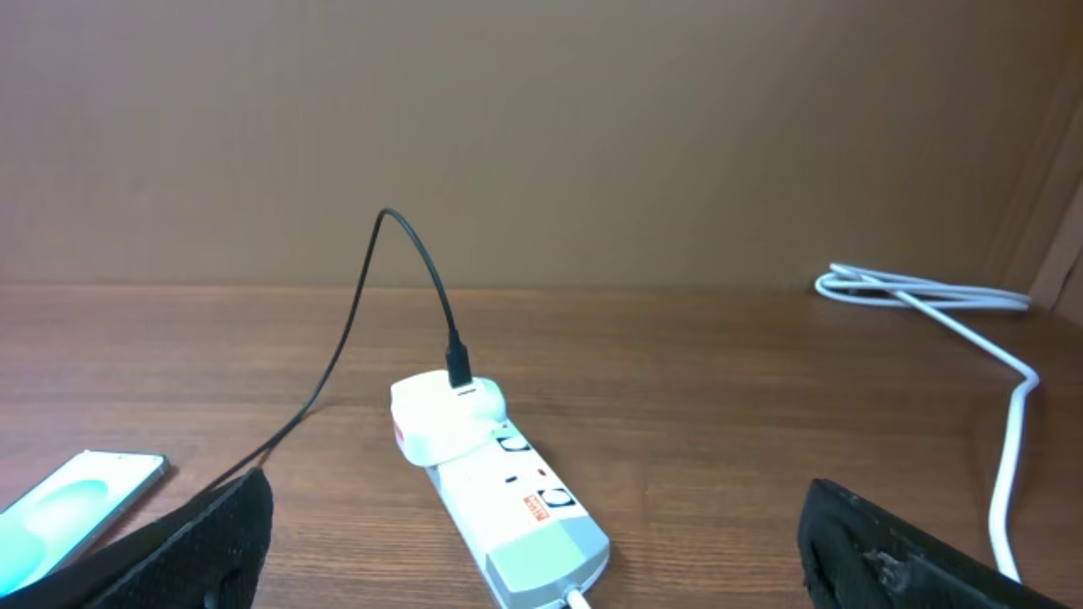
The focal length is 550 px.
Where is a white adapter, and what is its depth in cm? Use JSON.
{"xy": [535, 540], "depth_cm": 28.6}
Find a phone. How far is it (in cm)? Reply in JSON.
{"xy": [54, 523], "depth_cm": 31.7}
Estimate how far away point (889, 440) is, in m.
0.395
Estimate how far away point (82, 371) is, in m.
0.481
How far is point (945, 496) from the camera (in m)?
0.346
